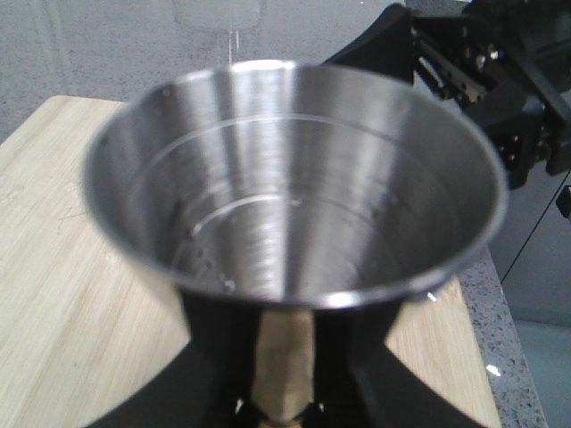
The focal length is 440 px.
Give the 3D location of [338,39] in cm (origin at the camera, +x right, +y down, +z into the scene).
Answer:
(6.2, -18.6, 52.4)

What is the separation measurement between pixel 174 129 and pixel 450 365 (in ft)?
0.53

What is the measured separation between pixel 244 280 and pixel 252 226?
16mm

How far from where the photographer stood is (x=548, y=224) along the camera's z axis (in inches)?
38.01

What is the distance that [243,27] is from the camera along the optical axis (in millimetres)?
530

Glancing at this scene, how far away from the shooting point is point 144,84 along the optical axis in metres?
0.40

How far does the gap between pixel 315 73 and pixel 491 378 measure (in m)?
0.18

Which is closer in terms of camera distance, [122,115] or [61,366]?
[122,115]

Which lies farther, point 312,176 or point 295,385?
point 312,176

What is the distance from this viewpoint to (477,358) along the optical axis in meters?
0.19

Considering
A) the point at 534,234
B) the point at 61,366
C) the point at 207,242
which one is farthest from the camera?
the point at 534,234

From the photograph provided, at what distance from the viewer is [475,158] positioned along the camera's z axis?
0.247ft

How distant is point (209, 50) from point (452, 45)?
11.30 inches

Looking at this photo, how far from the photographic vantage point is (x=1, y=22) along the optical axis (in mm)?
481

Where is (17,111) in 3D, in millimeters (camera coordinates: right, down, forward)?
(-211, -66, 349)

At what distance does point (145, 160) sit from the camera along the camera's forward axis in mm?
84

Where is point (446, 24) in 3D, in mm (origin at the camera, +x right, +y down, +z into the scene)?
(93, -99, 256)

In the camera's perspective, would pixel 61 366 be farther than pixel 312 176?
Yes

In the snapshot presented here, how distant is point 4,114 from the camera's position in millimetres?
345

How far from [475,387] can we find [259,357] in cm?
15.7

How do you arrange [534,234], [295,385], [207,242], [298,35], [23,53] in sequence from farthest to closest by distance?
[534,234]
[298,35]
[23,53]
[207,242]
[295,385]

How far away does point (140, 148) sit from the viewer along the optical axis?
0.269 ft
